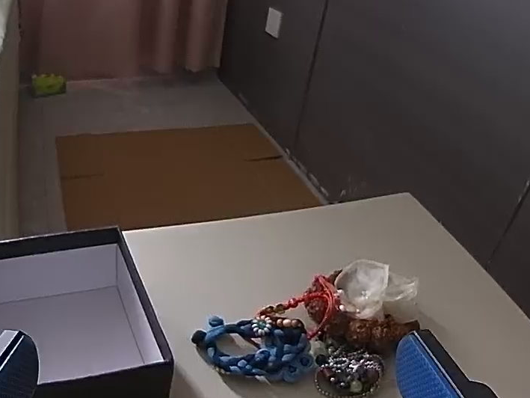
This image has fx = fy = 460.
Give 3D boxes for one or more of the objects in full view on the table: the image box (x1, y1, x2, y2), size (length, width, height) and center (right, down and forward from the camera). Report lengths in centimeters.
1. blue braided bracelet: [191, 316, 315, 382]; [8.1, 3.9, 2.3]; [-0.6, 9.8, 29.5] cm

